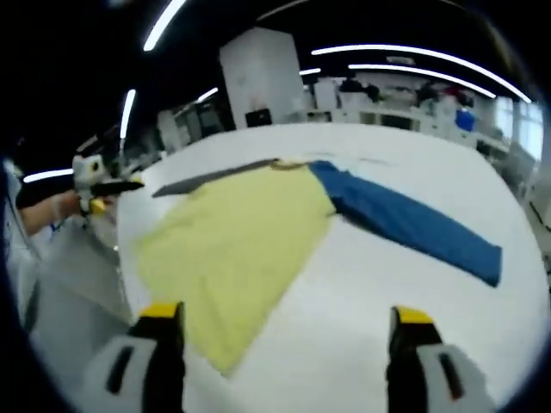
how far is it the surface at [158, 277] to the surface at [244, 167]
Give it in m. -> 0.386 m
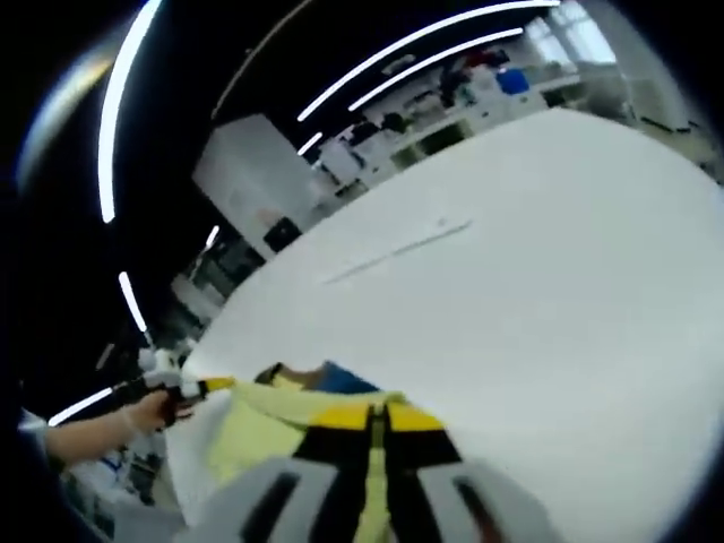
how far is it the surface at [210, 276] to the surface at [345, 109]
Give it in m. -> 5.013 m
